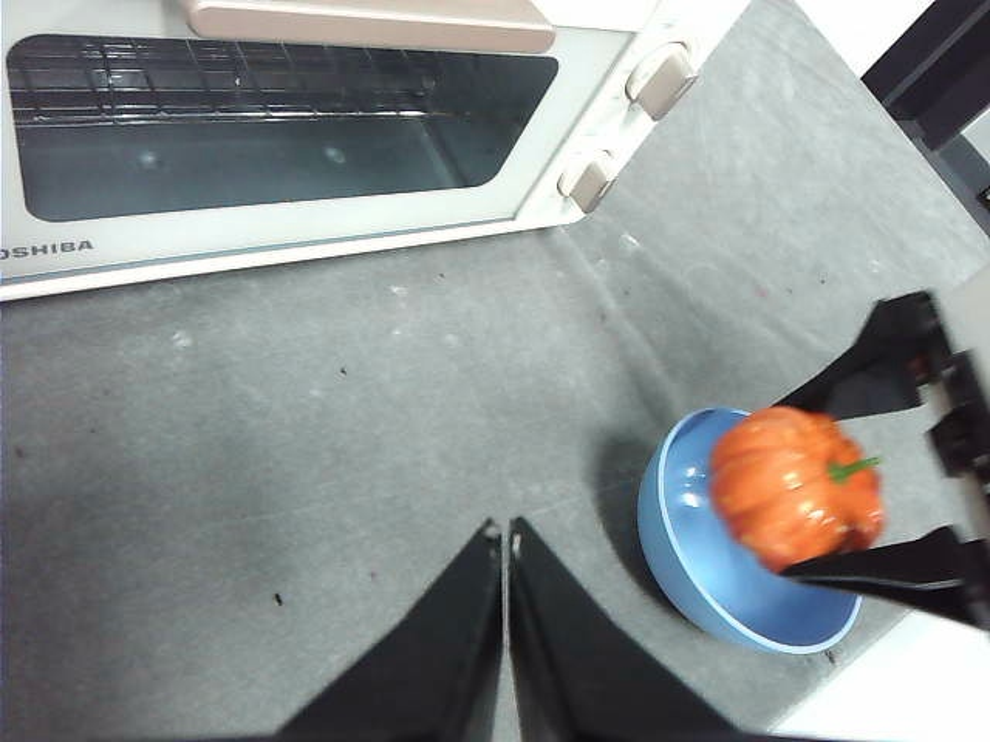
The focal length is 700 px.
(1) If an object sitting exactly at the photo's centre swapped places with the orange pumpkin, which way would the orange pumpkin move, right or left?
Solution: left
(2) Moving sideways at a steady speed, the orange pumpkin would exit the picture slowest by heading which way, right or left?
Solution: left
